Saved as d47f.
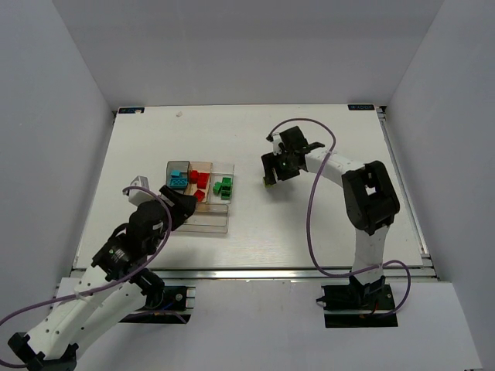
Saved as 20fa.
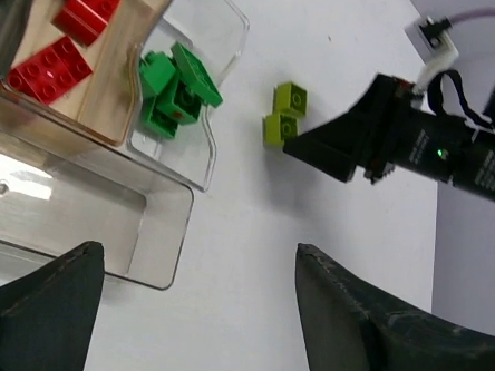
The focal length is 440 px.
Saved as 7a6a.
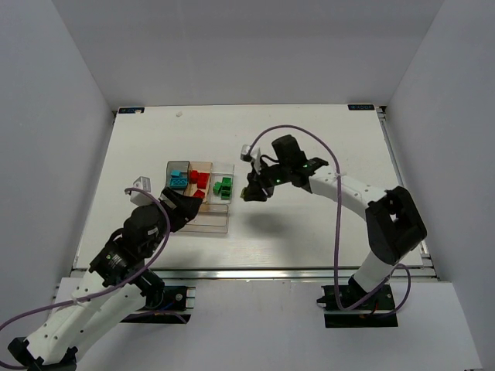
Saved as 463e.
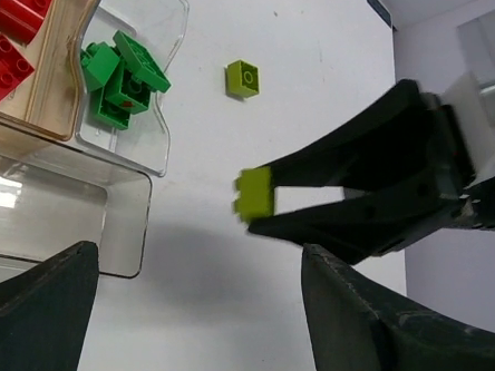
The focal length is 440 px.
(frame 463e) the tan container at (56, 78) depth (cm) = 32.6
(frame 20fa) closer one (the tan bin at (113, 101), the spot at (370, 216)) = tan bin at (113, 101)
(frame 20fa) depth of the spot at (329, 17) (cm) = 60.2
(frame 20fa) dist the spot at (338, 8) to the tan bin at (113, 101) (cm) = 41.7
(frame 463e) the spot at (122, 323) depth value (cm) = 35.1
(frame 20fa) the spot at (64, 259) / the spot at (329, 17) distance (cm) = 56.5
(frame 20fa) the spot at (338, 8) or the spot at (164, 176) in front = spot at (164, 176)
